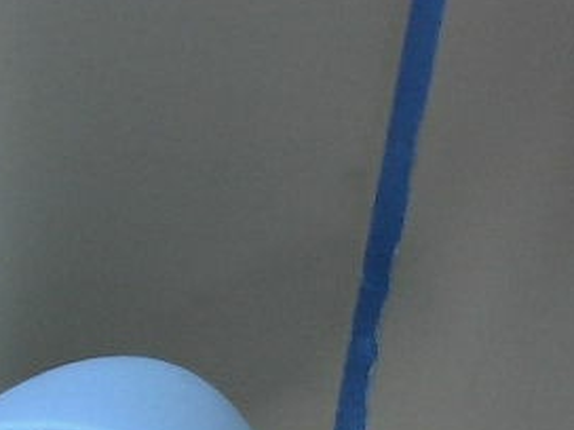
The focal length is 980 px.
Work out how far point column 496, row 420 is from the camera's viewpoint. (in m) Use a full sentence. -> From the viewpoint of this photo, point column 496, row 420 is 0.295 m away.
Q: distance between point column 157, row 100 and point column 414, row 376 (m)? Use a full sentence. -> Measured in 3D, the distance from point column 157, row 100 to point column 414, row 376 is 0.111 m.
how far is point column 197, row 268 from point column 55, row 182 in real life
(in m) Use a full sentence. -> Point column 55, row 182 and point column 197, row 268 sit about 0.047 m from each other.
